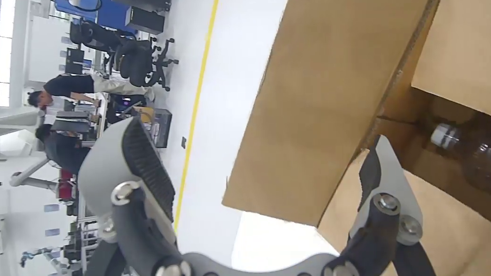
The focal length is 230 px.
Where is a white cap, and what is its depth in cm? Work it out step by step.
Location: (438, 138)
Edges: (437, 145), (444, 123)
Size in the image = √((444 - 437)² + (145 - 123)²) = 23 px
Physical size ≈ 2.9 cm
Distance = focal length × physical size / size in the image = 230 × 2.9 / 23 = 29.0 cm
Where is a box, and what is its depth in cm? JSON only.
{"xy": [392, 32], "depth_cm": 20.3}
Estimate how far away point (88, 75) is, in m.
2.925
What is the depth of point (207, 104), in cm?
206.8
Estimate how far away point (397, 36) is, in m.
0.204
